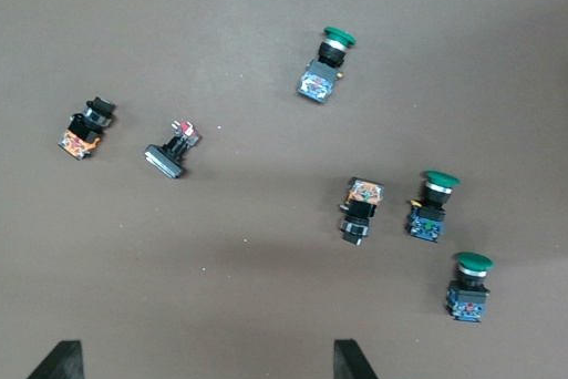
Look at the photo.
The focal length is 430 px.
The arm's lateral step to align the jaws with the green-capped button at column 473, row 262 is 29.4 cm to the right.
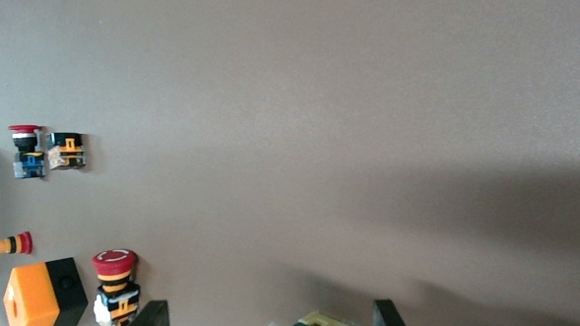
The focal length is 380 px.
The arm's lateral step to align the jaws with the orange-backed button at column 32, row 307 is 28.8 cm to the left.
